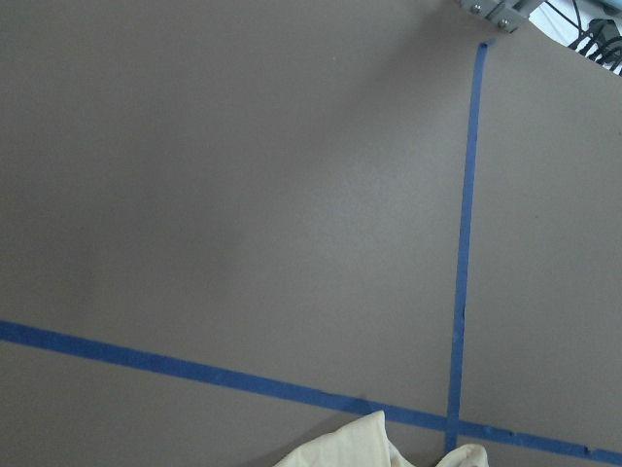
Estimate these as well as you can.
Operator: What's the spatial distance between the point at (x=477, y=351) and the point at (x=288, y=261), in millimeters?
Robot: 160 mm
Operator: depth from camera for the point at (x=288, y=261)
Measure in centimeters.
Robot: 30.3 cm
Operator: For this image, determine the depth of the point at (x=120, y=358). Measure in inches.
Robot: 9.9 in
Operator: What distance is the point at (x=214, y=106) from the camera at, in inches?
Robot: 12.4 in
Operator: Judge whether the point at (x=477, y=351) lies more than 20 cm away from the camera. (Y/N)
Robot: Y
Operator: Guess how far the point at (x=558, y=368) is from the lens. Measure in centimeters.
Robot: 36.1 cm
